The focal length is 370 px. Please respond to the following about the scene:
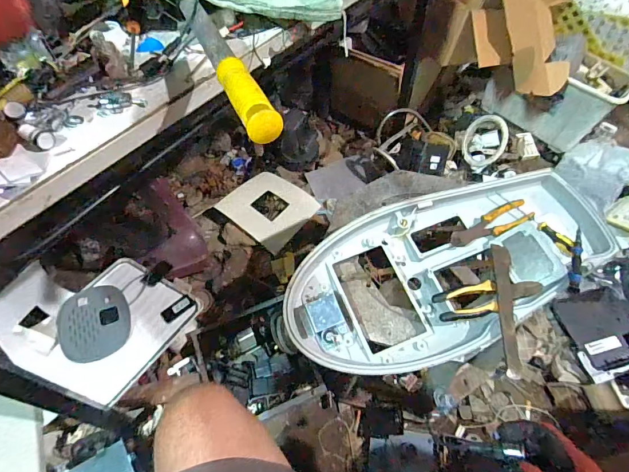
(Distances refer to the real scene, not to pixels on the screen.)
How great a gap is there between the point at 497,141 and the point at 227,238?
95.9 cm

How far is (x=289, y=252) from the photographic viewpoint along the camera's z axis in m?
1.112

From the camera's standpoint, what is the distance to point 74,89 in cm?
45.7

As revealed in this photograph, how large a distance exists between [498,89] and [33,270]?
1530 millimetres

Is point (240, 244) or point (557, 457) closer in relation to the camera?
point (557, 457)

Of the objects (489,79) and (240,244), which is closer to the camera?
(240,244)

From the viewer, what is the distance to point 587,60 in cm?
116.3

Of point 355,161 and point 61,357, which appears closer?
point 61,357

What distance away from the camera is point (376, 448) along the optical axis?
87.2cm

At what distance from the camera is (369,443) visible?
2.882 ft

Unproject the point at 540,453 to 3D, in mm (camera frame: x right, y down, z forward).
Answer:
(247, 237, 415)

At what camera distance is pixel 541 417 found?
91.2cm

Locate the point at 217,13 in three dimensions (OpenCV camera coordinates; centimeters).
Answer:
(-12.9, -29.8, 49.4)

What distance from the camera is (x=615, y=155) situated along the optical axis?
46.46 inches

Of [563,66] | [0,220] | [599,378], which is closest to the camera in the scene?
[0,220]

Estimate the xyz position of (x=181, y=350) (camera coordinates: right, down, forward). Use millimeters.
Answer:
(-335, 287, 955)

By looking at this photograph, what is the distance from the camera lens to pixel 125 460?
742 mm

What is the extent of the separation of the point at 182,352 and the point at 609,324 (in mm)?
1089

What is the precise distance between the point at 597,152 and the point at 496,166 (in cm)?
31.6

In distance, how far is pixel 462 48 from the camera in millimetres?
1038

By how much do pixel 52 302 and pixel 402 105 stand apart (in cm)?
109.9

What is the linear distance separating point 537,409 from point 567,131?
2.874 feet

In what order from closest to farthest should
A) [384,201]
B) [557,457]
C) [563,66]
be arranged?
[557,457]
[384,201]
[563,66]
